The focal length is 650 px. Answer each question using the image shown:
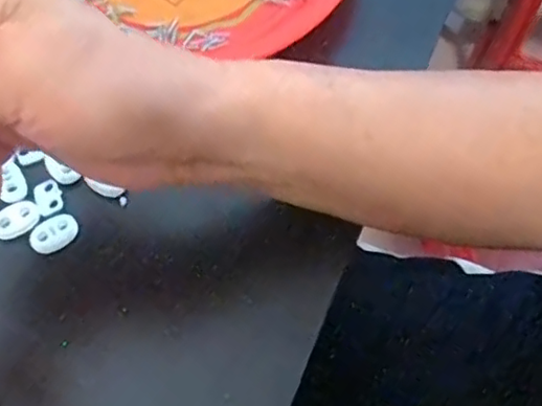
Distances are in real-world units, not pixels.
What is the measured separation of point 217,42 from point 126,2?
0.207 feet

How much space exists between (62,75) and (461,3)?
118.2 centimetres

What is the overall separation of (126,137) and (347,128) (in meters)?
0.086

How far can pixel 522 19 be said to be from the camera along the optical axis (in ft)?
4.029

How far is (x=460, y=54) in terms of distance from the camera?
4.446ft

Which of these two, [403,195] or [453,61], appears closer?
[403,195]

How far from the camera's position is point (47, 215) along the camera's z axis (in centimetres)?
31.2

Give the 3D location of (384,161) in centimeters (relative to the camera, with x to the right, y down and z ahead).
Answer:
(4.6, -1.7, 26.1)

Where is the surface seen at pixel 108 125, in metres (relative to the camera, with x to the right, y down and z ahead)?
(-0.054, -0.026, 0.213)

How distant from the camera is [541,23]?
126.8 cm

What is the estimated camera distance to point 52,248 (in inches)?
11.93

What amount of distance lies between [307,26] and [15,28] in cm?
19.2

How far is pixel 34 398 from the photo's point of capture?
272 millimetres

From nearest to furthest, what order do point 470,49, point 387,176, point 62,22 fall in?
point 62,22
point 387,176
point 470,49

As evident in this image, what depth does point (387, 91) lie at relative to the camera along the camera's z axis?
0.874 ft

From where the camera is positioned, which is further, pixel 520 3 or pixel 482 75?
pixel 520 3

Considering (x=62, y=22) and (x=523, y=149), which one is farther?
(x=523, y=149)

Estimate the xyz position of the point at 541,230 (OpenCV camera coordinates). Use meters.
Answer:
(0.125, 0.013, 0.297)

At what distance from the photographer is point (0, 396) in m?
0.270

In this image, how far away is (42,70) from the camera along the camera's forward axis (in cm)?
20.4

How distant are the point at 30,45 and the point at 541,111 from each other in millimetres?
217

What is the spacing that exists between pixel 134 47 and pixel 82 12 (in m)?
0.020

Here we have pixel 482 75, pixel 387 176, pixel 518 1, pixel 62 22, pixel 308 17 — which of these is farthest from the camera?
pixel 518 1
